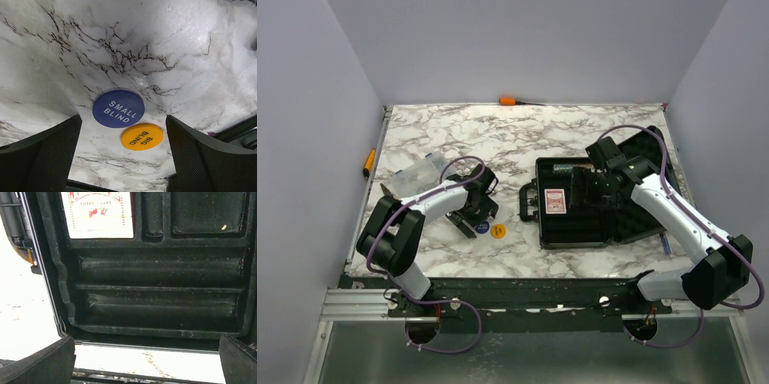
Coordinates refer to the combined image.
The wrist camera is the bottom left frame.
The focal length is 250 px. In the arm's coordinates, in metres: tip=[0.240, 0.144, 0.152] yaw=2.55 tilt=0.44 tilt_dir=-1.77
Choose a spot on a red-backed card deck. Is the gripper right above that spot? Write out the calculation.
Red-backed card deck: pixel (98, 197)
Going straight down, the gripper lands at: (171, 274)
Gap right in the image ≈ -0.067 m
Gap up in the image ≈ 0.076 m
Image right, in the arm's axes = (cos(yaw), sin(yaw)) = (cos(2.55), sin(2.55)) = (-0.830, 0.558)
Image up, in the arm's axes = (-sin(yaw), cos(yaw)) = (-0.558, -0.830)
Move = gap right × image right + gap up × image up = -0.067 × (-0.830, 0.558) + 0.076 × (-0.558, -0.830) = (0.013, -0.100) m
Target = tip + move = (0.240, 0.144) + (0.013, -0.100) = (0.253, 0.044) m
Length of the move = √(0.013² + (-0.100)²) = 0.101 m
Lined up (within 0.02 m)? 0.101 ≥ 0.02, so no
